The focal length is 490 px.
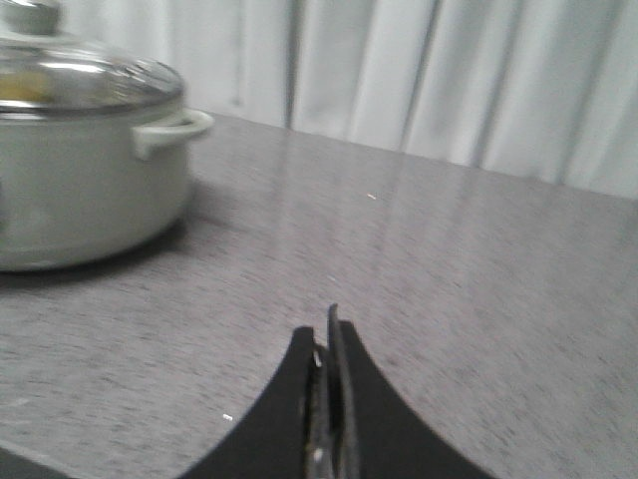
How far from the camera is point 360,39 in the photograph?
753mm

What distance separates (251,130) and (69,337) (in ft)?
1.706

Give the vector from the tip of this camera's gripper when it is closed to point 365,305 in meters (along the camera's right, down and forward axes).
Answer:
(0.038, 0.033, 0.294)

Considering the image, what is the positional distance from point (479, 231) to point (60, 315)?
1.417 ft

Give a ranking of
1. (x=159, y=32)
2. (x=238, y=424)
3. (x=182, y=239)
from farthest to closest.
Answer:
(x=159, y=32), (x=182, y=239), (x=238, y=424)

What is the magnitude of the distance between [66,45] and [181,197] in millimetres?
153

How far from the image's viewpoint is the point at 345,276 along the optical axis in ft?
1.466

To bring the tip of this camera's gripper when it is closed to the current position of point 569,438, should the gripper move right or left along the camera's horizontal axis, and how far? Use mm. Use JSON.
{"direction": "right", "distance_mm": 157}

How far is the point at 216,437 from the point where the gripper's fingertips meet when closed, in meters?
0.196

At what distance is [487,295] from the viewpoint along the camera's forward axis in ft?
1.465

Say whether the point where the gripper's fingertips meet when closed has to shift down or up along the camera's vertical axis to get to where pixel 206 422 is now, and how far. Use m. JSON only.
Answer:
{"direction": "down", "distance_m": 0.082}

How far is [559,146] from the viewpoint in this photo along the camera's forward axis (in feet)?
2.359

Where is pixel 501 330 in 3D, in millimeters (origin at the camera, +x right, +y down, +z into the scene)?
(152, 84, 403)

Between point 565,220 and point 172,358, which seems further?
point 565,220

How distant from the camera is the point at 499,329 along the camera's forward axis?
40.4 cm

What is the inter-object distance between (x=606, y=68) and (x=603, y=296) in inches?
14.04

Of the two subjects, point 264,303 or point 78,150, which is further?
point 264,303

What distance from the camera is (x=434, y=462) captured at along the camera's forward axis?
6.4 cm

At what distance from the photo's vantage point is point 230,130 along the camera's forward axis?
78.5 centimetres

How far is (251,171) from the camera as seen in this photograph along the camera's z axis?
2.112ft

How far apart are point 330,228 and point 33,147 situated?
0.290 meters

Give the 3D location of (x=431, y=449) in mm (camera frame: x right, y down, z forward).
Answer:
(16, 30, 67)

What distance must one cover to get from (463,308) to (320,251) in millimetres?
142

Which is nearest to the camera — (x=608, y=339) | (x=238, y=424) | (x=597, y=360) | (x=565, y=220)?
(x=238, y=424)

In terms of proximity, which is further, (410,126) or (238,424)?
(410,126)

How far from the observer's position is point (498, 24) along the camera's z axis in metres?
0.673

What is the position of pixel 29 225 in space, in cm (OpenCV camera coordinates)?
(-20.4, -0.2, 35.2)
